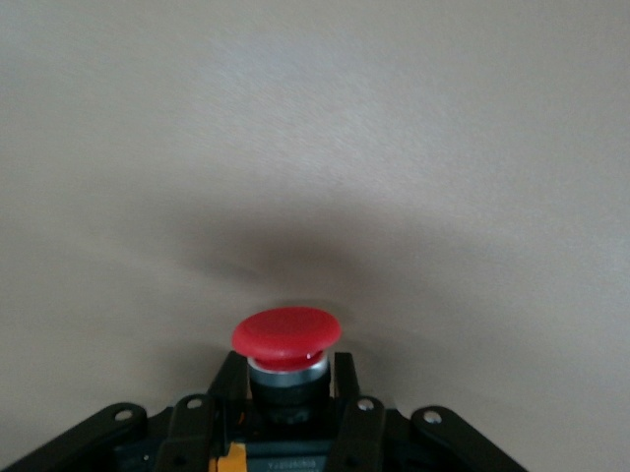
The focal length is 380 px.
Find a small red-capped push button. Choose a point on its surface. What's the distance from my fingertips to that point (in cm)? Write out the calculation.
Where the fingertips would meet: pixel (292, 376), depth ≈ 16.4 cm
Small red-capped push button: pixel (287, 338), depth ≈ 13.2 cm
Forward = object depth − fingertip depth = 13.2 − 16.4 = -3.2 cm
Right of the fingertips ≈ 0.1 cm
Down from the fingertips ≈ -2.5 cm
Total distance = √(forward² + right² + down²) = √((-3.2)² + 0.1² + (-2.5)²) = 4.1 cm
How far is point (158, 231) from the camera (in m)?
0.175
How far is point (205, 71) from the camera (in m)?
0.165
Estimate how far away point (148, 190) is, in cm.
17.3
